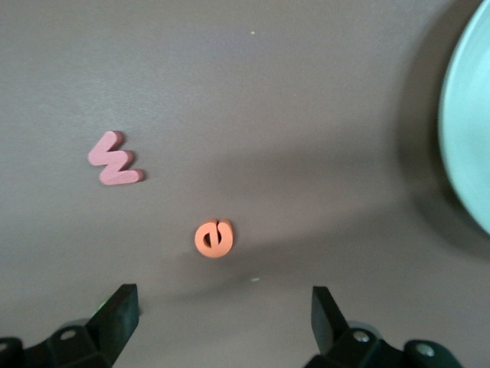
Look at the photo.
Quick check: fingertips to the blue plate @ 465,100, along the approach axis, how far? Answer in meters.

0.025m in the pointing direction.

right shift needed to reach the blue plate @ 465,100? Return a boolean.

true

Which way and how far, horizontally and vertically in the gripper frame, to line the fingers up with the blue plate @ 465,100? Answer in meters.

You'd move 0.143m right and 0.109m up.

